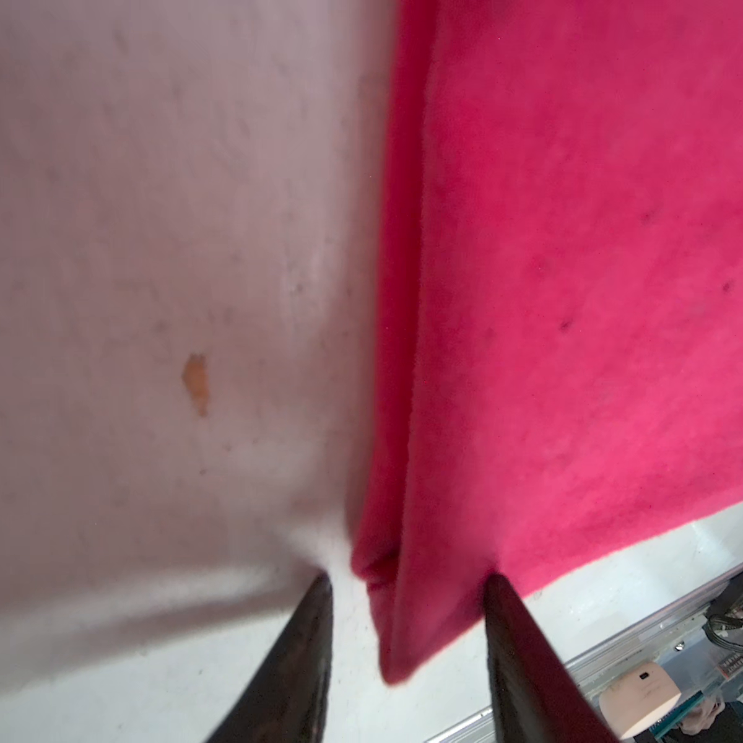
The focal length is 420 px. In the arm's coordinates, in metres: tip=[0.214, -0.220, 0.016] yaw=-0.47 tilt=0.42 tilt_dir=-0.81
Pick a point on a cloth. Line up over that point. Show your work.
Cloth: pixel (693, 225)
Where the gripper would land: (404, 605)
Error right in the picture ≈ 0.044 m
Error up in the picture ≈ 0.076 m
Picture right, in the arm's axes = (cos(yaw), sin(yaw)) = (cos(-0.47), sin(-0.47)) = (0.892, -0.453)
Picture up, in the arm's axes = (-sin(yaw), cos(yaw)) = (0.453, 0.892)
Move = error right * picture right + error up * picture up = 0.044 * (0.892, -0.453) + 0.076 * (0.453, 0.892) = (0.074, 0.048) m
Goal = tip + move = (0.214, -0.220) + (0.074, 0.048) = (0.288, -0.172) m
Length of the move = sqrt(0.074^2 + 0.048^2) = 0.088 m
Lined up already (within 0.02 m)? 0.088 >= 0.02, so no
